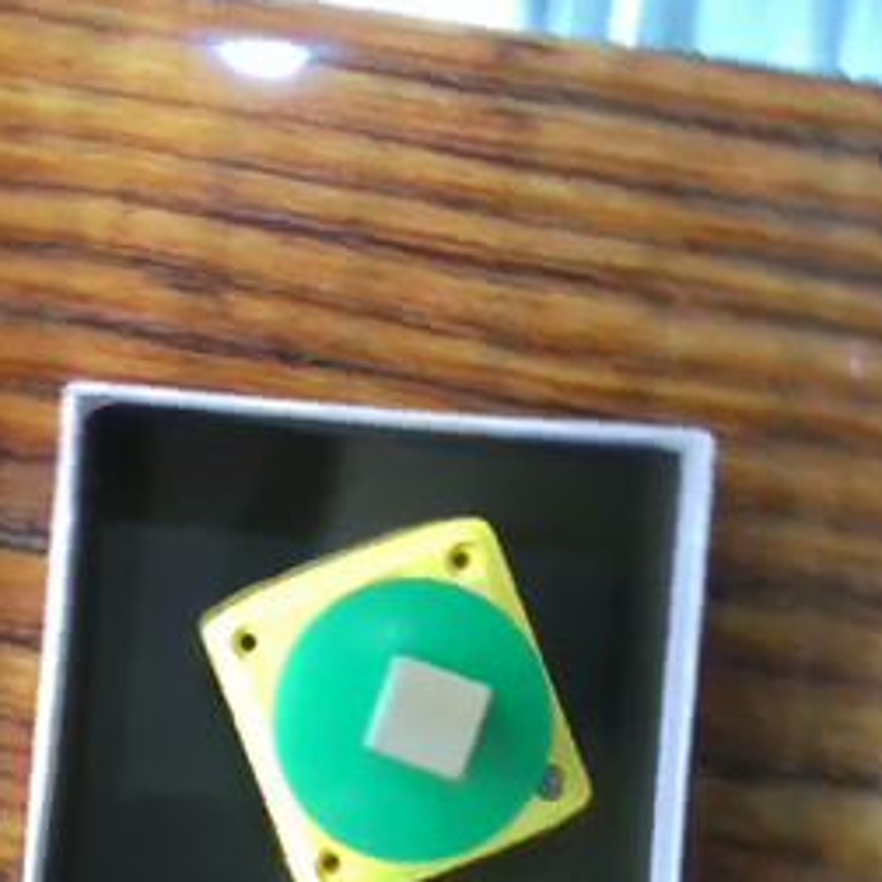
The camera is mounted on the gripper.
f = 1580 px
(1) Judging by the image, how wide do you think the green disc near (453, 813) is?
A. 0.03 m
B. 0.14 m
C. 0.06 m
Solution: C.
